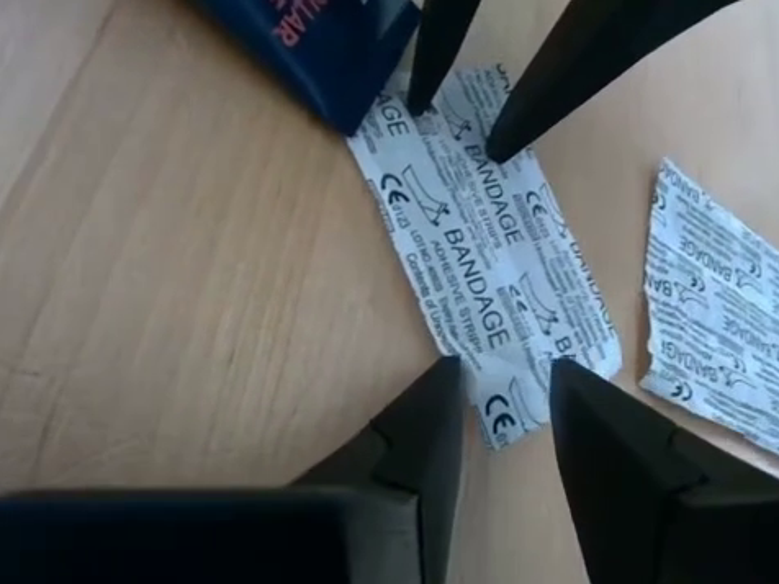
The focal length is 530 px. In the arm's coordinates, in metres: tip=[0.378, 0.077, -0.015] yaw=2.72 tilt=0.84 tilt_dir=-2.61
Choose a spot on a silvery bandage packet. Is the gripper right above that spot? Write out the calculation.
Silvery bandage packet: at (481, 260)
Going straight down, the gripper lands at: (489, 386)
Gap right in the image ≈ -0.003 m
Gap up in the image ≈ 0.028 m
Image right, in the arm's axes = (cos(yaw), sin(yaw)) = (cos(2.72), sin(2.72)) = (-0.912, 0.409)
Image up, in the arm's axes = (-sin(yaw), cos(yaw)) = (-0.409, -0.912)
Move = gap right · image right + gap up · image up = -0.003 · (-0.912, 0.409) + 0.028 · (-0.409, -0.912) = (-0.009, -0.027) m
New position = tip + move = (0.378, 0.077) + (-0.009, -0.027) = (0.369, 0.050) m
Distance to move = √((-0.009)² + (-0.027)²) = 0.028 m
Lined up (within 0.02 m)? 0.028 ≥ 0.02, so no
